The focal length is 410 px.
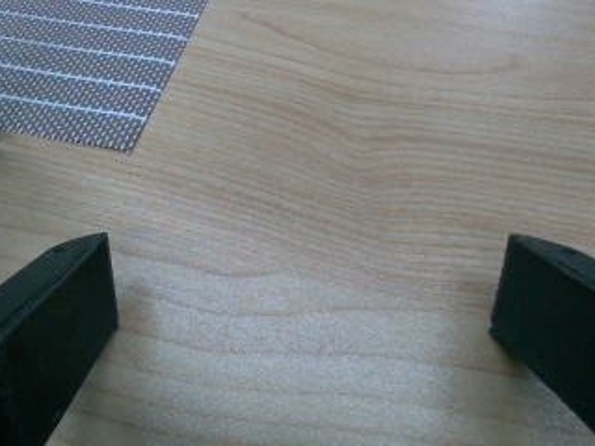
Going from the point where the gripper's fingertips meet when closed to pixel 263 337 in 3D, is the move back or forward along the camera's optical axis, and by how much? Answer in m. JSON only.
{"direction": "back", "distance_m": 0.018}

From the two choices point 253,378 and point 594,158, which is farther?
point 594,158

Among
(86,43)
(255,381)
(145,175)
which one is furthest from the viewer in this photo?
(86,43)

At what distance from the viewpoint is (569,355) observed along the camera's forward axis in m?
0.071

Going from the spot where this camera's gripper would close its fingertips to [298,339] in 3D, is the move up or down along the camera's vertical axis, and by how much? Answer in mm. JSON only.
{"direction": "down", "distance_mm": 21}

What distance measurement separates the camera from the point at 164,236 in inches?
4.13

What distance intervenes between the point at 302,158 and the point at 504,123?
0.065m

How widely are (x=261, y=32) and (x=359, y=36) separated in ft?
0.114

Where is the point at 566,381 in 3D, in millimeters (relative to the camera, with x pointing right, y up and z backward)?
(45, -27, -72)

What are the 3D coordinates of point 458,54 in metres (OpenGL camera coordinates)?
(0.055, 0.058, -0.142)

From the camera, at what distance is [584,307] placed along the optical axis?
67mm

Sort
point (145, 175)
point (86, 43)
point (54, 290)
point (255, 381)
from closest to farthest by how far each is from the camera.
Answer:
point (54, 290), point (255, 381), point (145, 175), point (86, 43)

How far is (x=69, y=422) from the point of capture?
0.083m

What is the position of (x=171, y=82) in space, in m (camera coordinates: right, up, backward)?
(-0.041, 0.046, -0.130)

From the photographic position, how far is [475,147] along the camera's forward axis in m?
0.124

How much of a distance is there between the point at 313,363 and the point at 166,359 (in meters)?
0.034

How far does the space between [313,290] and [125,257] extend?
0.161 ft

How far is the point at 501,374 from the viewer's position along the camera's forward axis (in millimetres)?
95

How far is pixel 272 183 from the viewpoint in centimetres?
11.4

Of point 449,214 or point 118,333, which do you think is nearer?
point 118,333

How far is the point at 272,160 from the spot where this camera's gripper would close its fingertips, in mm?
26

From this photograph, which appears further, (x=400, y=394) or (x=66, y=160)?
(x=66, y=160)

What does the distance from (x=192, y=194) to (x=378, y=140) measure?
0.189ft

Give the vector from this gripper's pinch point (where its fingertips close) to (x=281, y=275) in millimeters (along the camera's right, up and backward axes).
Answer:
(-4, -7, 10)

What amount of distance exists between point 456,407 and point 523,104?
96 millimetres

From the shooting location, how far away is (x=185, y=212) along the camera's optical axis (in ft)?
0.356

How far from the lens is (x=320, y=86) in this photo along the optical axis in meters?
0.132
